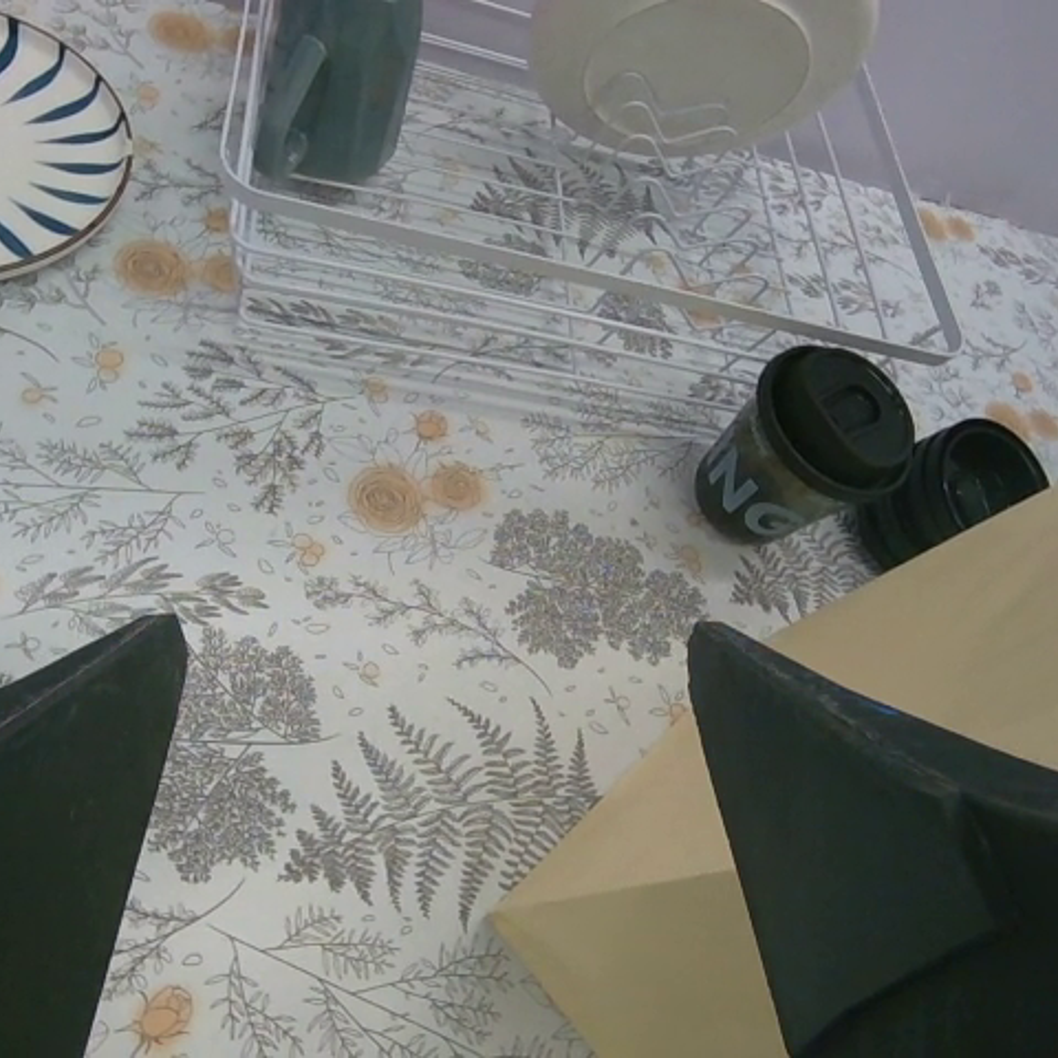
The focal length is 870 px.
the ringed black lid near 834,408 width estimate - 0.087 m
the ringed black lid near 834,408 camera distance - 0.432 m
